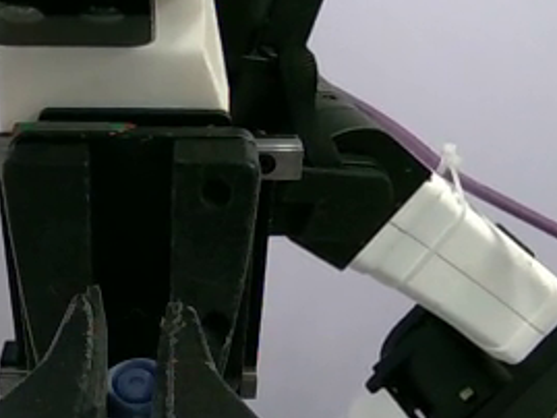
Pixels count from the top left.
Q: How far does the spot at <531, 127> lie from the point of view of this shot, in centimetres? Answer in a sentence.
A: It's about 82.5 centimetres away.
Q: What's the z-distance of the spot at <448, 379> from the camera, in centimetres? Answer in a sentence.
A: That's 50.6 centimetres.
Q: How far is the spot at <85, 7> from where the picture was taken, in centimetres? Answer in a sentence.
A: It's about 17.4 centimetres away.
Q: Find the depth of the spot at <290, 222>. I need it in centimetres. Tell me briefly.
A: Approximately 31.0 centimetres.
